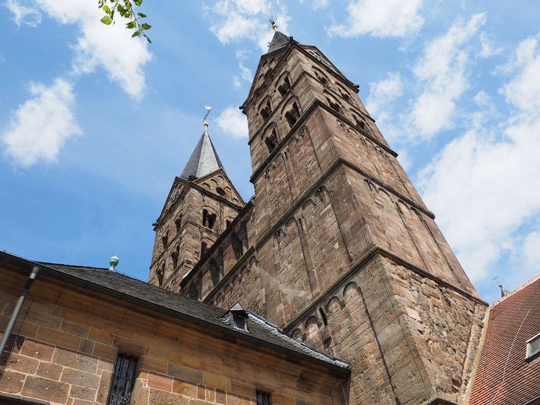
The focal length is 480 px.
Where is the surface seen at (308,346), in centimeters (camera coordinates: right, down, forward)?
(87, 322, 1074)

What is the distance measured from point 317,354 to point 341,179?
489cm

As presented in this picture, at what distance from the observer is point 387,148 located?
18.6 metres

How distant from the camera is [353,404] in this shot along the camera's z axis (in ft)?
30.5

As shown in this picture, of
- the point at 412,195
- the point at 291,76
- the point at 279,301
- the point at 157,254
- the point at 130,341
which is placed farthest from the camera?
the point at 157,254

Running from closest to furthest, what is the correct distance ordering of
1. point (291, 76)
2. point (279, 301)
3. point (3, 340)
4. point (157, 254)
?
point (3, 340), point (279, 301), point (291, 76), point (157, 254)

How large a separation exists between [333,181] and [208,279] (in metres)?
9.18

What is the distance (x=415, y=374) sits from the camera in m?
8.32

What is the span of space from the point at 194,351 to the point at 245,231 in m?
11.0

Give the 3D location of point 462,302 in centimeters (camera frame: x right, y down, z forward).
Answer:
(467, 244, 1169)

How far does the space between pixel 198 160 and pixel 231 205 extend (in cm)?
664

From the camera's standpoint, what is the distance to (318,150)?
1516 centimetres

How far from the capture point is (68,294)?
7.75 metres

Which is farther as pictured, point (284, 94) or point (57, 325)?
point (284, 94)

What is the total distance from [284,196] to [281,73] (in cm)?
842

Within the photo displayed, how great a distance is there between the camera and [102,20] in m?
5.83

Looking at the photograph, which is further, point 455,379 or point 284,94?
point 284,94

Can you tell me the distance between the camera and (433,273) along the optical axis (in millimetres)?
11719

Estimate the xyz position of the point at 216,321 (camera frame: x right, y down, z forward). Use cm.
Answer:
(-109, 241, 974)

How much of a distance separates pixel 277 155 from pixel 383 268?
882 centimetres

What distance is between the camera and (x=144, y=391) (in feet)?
24.3

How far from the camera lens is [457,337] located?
10.3m
